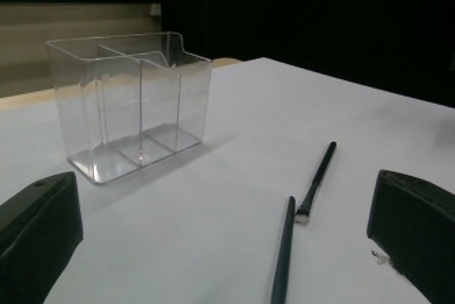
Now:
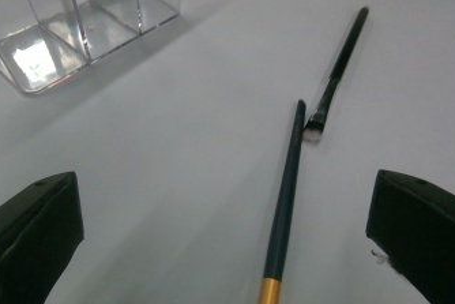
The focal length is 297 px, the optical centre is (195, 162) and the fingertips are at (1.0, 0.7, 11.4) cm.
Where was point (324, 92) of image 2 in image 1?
[308, 191]
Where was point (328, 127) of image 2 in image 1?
[313, 214]
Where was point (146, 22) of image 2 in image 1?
[179, 146]
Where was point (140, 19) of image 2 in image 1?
[176, 144]
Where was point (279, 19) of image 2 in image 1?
[272, 148]
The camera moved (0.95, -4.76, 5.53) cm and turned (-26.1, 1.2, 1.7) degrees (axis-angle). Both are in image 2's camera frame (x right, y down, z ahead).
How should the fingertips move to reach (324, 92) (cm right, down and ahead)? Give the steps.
In image 1: (308, 191)
Lens distortion: small
With the camera's turn undone = (308, 191) rotated by (26.1, -1.2, -1.7) degrees = (307, 48)
Shift in y = 48 − 92 = -44 px
Pixels from centre = 48 − 162 = -114 px
Depth = (focal length × move down − pixels from centre × move ahead) ÷ shift = (297 × (-4.76) − (-114) × 5.53) ÷ (-44) = (-1413.72 − (-630.42)) ÷ (-44) = -783.3 ÷ (-44) = 17.8 cm
Right of the camera = (x − centre x) × depth ÷ focal length = (324 − 195) × 17.8 ÷ 297 = 7.7 cm
Down from the camera = (y − centre y) × depth ÷ focal length = (92 − 162) × 17.8 ÷ 297 = -4.2 cm
Offset = (right, down, depth) − fingertips = (7.7, -4.2, 17.8) − (1.0, 0.7, 11.4) = (6.7, -4.9, 6.4) cm
Would the fingertips close on that exact spot? no
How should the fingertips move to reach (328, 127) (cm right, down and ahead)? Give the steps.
In image 1: (313, 214)
Lens distortion: small
With the camera's turn undone = (313, 214) rotated by (26.1, -1.2, -1.7) degrees = (308, 72)
Shift in y = 72 − 127 = -55 px
Pixels from centre = 72 − 162 = -90 px
Depth = (focal length × move down − pixels from centre × move ahead) ÷ shift = (297 × (-4.76) − (-90) × 5.53) ÷ (-55) = (-1413.72 − (-497.7)) ÷ (-55) = -916.02 ÷ (-55) = 16.7 cm
Right of the camera = (x − centre x) × depth ÷ focal length = (328 − 195) × 16.7 ÷ 297 = 7.5 cm
Down from the camera = (y − centre y) × depth ÷ focal length = (127 − 162) × 16.7 ÷ 297 = -2.0 cm
Offset = (right, down, depth) − fingertips = (7.5, -2.0, 16.7) − (1.0, 0.7, 11.4) = (6.5, -2.7, 5.3) cm
Would the fingertips close on that exact spot? no
